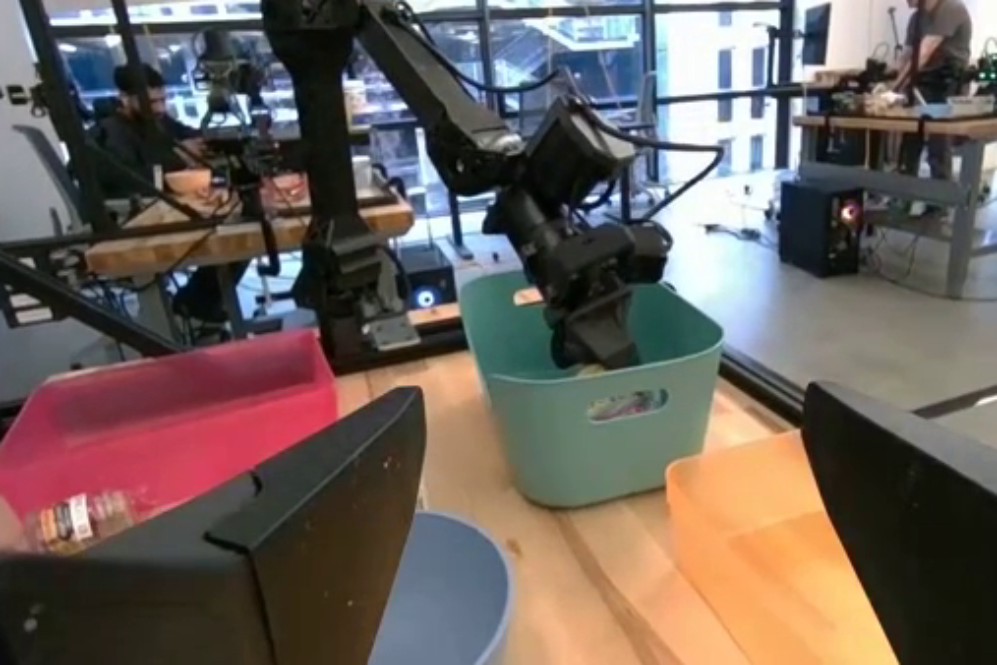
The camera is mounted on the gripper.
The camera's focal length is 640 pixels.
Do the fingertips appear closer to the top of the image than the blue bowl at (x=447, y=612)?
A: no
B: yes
B
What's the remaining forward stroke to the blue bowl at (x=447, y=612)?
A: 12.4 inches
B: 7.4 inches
B
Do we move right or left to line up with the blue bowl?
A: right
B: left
B
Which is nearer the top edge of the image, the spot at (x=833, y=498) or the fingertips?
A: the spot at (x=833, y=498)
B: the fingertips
B
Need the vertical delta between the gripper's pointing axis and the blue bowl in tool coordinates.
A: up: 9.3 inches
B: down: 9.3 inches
B
